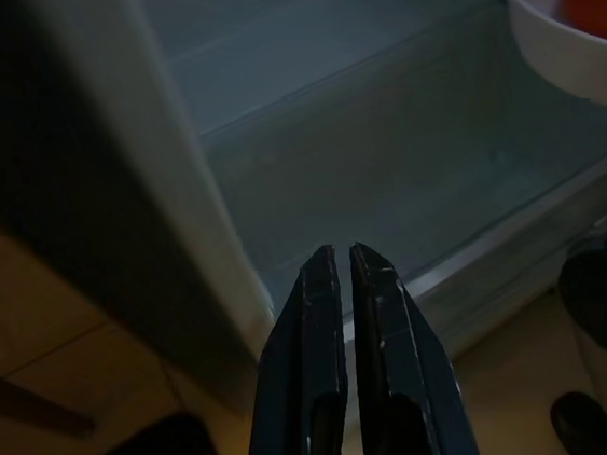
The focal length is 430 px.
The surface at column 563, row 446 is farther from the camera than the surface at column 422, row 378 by 0.47 m.
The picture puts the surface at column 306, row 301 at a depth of 0.08 m.
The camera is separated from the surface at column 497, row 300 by 0.47 m.
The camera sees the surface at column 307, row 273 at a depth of 0.09 m.
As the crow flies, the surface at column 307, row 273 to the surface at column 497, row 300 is 0.44 m.
